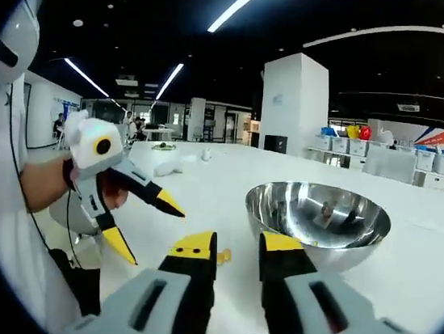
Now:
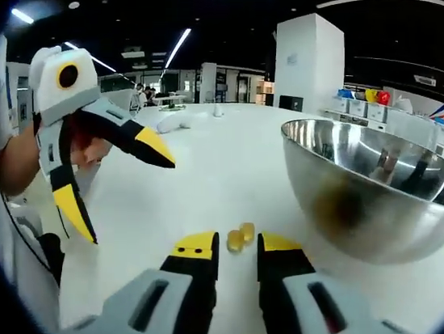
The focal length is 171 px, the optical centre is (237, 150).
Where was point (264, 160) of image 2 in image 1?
[242, 206]
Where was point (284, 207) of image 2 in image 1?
[252, 241]
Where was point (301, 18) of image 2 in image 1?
[288, 57]
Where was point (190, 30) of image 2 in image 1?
[182, 65]
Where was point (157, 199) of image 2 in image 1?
[166, 233]
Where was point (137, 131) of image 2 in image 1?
[158, 191]
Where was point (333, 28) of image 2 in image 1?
[318, 67]
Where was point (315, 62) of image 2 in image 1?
[299, 102]
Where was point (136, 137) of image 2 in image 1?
[158, 196]
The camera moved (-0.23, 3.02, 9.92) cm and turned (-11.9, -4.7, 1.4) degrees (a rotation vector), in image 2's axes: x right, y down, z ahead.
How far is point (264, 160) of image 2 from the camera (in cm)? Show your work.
Match in image 1: (242, 206)
Lens distortion: small
Without the rotation = (242, 206) rotated by (11.9, 4.7, -1.4) degrees = (257, 169)
Disparity in y = 169 - 160 = 9 px, too small to triangulate
Depth ≈ 30.6 cm
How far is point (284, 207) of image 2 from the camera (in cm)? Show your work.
Match in image 1: (252, 241)
Lens distortion: too large to triangulate
Depth ≈ 17.7 cm
